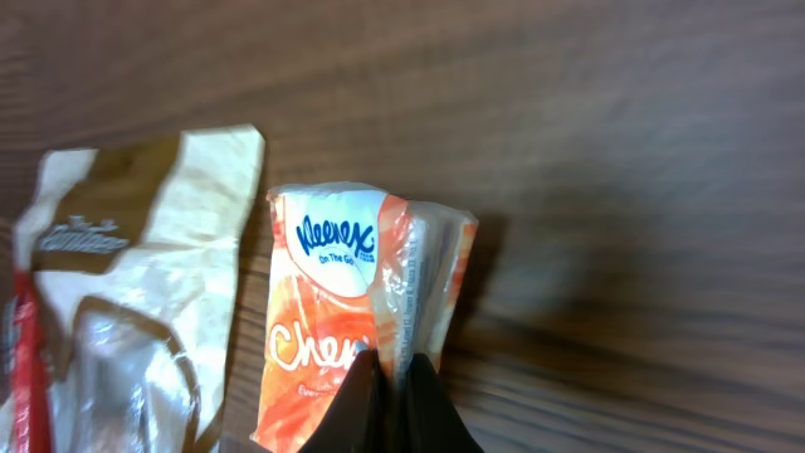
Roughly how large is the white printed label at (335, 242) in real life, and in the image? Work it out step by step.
Real size ≈ 2.5 cm
Edge pixels: (335, 194), (335, 293)
Size in the image = 293 − 194 = 99 px
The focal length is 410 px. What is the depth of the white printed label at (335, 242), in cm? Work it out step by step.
Distance from the camera = focal length × real size / size in the image = 410 × 2.5 / 99 = 10.4 cm
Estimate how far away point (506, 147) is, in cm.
12.0
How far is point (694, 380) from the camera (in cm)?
9.9
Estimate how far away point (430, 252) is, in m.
0.09
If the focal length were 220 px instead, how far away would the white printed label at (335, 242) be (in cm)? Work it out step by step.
Distance from the camera = focal length × real size / size in the image = 220 × 2.5 / 99 = 5.6 cm
